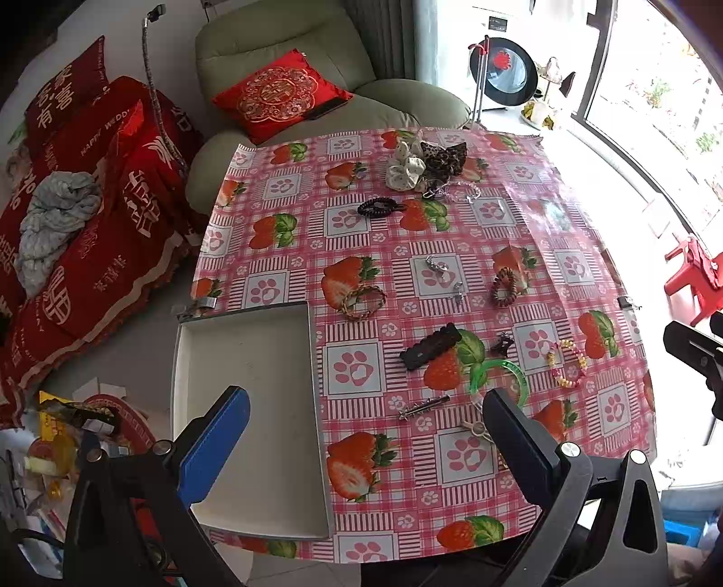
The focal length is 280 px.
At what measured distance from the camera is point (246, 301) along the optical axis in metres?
0.40

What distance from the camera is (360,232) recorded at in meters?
0.43

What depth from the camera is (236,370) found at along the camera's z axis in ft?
1.13

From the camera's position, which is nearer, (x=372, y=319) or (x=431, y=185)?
(x=372, y=319)

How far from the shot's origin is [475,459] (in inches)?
11.08

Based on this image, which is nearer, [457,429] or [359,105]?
[457,429]

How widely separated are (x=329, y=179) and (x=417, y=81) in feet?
2.53

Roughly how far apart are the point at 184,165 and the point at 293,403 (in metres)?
0.96

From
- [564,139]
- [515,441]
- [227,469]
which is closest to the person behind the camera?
[515,441]

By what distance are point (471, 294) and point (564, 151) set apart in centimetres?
205.2

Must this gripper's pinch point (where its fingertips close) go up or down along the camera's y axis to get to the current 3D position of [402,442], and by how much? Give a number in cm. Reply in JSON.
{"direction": "down", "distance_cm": 12.2}

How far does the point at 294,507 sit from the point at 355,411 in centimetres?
14.8

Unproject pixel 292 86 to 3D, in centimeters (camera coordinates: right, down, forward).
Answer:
(-27.5, -84.6, 78.1)

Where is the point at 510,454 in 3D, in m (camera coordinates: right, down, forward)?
(0.052, 0.052, 0.080)

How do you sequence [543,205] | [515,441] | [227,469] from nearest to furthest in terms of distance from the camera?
[515,441] → [227,469] → [543,205]

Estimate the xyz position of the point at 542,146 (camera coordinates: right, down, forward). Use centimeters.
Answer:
(46.7, -42.6, 52.8)

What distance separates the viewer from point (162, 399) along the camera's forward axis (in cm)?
87.8

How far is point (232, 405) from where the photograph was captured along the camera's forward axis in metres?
0.09

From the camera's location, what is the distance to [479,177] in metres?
0.48

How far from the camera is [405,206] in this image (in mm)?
452

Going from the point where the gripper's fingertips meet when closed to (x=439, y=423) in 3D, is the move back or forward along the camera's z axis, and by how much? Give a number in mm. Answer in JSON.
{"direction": "forward", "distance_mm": 174}

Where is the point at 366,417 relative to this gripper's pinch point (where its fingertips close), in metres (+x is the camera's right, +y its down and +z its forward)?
(0.003, 0.095, 0.185)

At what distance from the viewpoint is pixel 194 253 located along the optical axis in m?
0.97

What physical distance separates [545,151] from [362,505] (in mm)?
829

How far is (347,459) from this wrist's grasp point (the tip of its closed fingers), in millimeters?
220

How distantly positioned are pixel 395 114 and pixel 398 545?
104.9 centimetres

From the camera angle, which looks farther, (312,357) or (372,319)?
(372,319)
